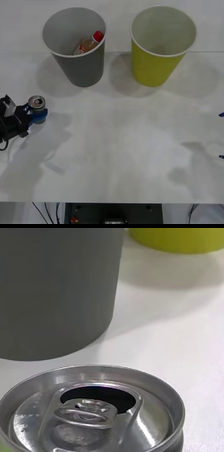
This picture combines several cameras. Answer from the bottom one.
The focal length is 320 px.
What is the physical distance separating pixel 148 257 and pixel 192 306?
0.119 metres

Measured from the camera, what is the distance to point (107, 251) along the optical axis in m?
0.253

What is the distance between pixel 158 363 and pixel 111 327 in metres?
0.066

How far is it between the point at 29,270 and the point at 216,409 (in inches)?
6.85

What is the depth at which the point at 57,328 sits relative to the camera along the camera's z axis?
0.885ft

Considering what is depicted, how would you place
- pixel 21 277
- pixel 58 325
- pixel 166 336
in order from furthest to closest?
pixel 166 336 → pixel 58 325 → pixel 21 277

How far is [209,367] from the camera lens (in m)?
0.283

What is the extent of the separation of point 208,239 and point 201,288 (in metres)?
0.094

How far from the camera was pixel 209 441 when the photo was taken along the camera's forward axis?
0.743ft

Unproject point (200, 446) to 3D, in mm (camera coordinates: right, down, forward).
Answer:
(62, 76, 223)

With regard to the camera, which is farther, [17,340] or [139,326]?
[139,326]

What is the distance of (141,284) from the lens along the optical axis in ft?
1.267

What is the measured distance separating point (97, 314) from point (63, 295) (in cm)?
4.7

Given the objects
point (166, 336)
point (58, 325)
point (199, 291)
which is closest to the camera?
point (58, 325)

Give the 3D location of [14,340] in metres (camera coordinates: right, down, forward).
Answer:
(-0.084, 0.001, 0.271)

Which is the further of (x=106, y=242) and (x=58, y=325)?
(x=58, y=325)

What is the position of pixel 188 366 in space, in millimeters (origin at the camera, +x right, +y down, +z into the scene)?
(67, 23, 284)

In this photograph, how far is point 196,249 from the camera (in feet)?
1.449

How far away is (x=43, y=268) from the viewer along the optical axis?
0.228 meters

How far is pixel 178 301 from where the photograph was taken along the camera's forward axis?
1.181ft

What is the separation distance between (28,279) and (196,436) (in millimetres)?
166

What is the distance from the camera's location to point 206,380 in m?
0.272

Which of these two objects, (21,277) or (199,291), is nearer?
(21,277)
